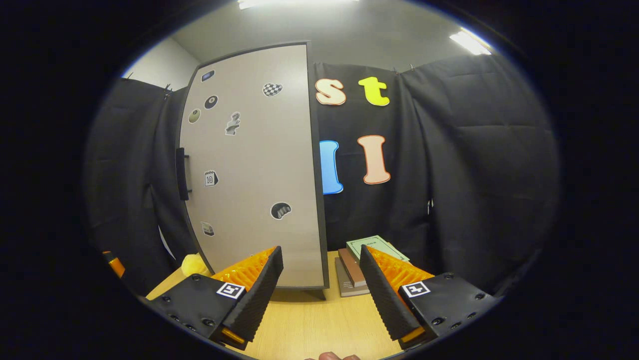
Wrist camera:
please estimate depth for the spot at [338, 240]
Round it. 102cm
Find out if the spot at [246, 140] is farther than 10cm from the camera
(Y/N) Y
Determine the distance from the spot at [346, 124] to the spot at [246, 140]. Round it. 80cm
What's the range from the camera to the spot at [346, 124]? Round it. 95cm
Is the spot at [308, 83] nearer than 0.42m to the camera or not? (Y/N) Y
